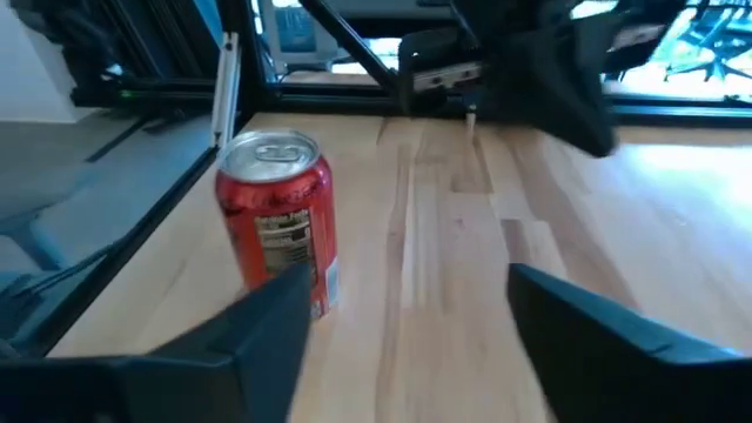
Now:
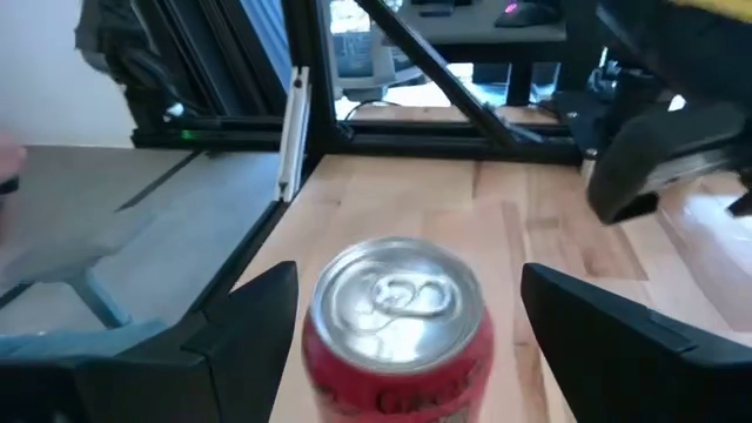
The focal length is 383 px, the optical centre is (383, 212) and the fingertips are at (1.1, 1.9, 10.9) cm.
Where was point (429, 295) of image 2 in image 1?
[290, 153]
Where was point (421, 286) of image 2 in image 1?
[285, 149]
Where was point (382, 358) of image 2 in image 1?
[257, 177]
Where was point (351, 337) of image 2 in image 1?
[241, 170]
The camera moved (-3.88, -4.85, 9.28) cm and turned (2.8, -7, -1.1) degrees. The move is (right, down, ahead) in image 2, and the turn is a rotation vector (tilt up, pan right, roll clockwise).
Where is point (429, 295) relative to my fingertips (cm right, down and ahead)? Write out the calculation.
Same point in image 1: (290, 153)
Lens distortion: small
Corrected for the turn = (290, 153) rotated by (-2.8, 7, 1.1) degrees = (340, 172)
Disparity in y = 172 - 295 = -123 px
Pixels from centre = 172 - 212 = -40 px
Depth = (focal length · move down - pixels from centre · move ahead) / disparity = (383 · (-4.85) - (-40) · 9.28) / (-123) = (-1857.55 - (-371.2)) / (-123) = -1486.35 / (-123) = 12.1 cm
Right of the camera = (x - centre x) · depth / focal length = (429 - 383) · 12.1 / 383 = 1.5 cm
Down from the camera = (y - centre y) · depth / focal length = (295 - 212) · 12.1 / 383 = 2.6 cm
From the fingertips = (right, down, depth) - fingertips = (1.5, 2.6, 12.1) - (1.1, 1.9, 10.9) = (0.4, 0.7, 1.2) cm
Between the fingers? maybe
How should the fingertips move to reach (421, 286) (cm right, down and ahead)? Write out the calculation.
Same point in image 1: (285, 149)
Lens distortion: small
Corrected for the turn = (285, 149) rotated by (-2.8, 7, 1.1) degrees = (335, 168)
Disparity in y = 168 - 286 = -118 px
Pixels from centre = 168 - 212 = -44 px
Depth = (focal length · move down - pixels from centre · move ahead) / disparity = (383 · (-4.85) - (-44) · 9.28) / (-118) = (-1857.55 - (-408.32)) / (-118) = -1449.23 / (-118) = 12.3 cm
Right of the camera = (x - centre x) · depth / focal length = (421 - 383) · 12.3 / 383 = 1.2 cm
Down from the camera = (y - centre y) · depth / focal length = (286 - 212) · 12.3 / 383 = 2.4 cm
From the fingertips = (right, down, depth) - fingertips = (1.2, 2.4, 12.3) - (1.1, 1.9, 10.9) = (0.1, 0.5, 1.4) cm
Between the fingers? maybe
